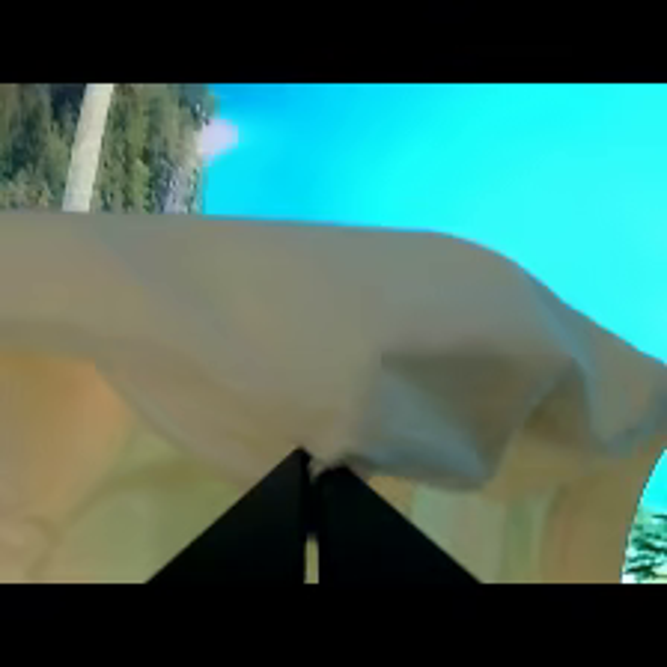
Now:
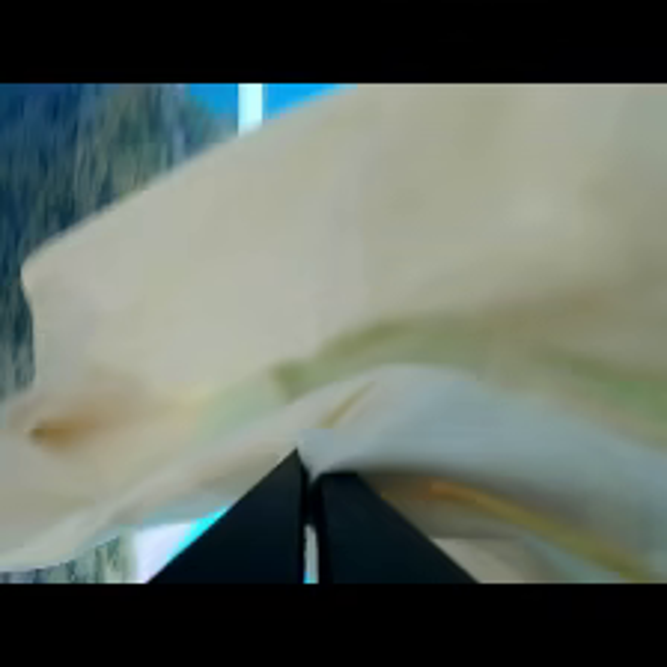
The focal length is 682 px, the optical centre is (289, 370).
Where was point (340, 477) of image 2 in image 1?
on the gripper
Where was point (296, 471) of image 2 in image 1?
on the gripper
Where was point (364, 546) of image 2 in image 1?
on the gripper
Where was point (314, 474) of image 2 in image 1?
on the gripper
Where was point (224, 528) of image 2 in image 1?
on the gripper
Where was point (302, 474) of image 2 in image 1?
on the gripper
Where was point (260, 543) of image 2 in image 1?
on the gripper
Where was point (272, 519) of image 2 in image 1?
on the gripper
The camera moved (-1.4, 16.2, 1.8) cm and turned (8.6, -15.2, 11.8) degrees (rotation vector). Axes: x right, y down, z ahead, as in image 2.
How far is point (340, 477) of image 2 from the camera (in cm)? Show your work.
Same point in image 1: it moves with the camera, so can't triangulate
Depth by eye ≈ 14.6 cm
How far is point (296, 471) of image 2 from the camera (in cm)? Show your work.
Same point in image 1: it moves with the camera, so can't triangulate
Depth by eye ≈ 14.9 cm
